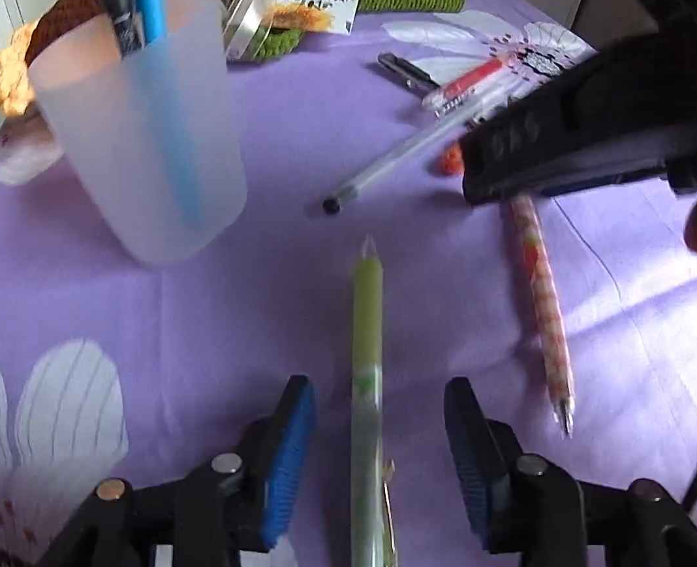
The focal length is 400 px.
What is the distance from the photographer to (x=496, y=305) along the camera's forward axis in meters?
0.154

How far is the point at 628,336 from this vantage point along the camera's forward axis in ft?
0.481

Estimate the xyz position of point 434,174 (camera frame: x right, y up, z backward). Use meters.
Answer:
(0.043, 0.056, -0.194)

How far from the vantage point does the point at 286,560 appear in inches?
4.16

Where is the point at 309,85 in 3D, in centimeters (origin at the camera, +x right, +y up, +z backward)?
(-2.7, 12.6, -23.5)

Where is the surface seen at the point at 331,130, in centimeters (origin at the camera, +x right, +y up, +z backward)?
(-1.0, 8.5, -21.1)

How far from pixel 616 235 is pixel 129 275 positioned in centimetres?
24.1

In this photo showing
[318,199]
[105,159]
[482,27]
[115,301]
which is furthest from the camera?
[482,27]

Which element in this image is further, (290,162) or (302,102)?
(302,102)

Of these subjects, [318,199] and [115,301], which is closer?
[115,301]

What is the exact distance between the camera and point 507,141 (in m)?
0.090

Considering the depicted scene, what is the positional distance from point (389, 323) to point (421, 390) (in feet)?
0.094

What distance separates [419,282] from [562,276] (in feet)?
0.222

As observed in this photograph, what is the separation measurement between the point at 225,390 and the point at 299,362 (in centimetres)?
2.9

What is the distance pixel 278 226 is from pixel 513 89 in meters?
0.200

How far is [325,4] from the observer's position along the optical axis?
0.259 metres

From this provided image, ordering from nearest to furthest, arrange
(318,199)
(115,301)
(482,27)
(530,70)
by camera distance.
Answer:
1. (115,301)
2. (318,199)
3. (530,70)
4. (482,27)

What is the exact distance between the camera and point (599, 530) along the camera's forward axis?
0.054 m

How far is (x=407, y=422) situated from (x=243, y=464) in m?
0.069

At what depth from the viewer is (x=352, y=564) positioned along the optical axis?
10.2cm

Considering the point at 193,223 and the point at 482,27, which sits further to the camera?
the point at 482,27

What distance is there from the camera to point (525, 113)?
81 mm

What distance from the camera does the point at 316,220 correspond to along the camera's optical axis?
0.177 metres
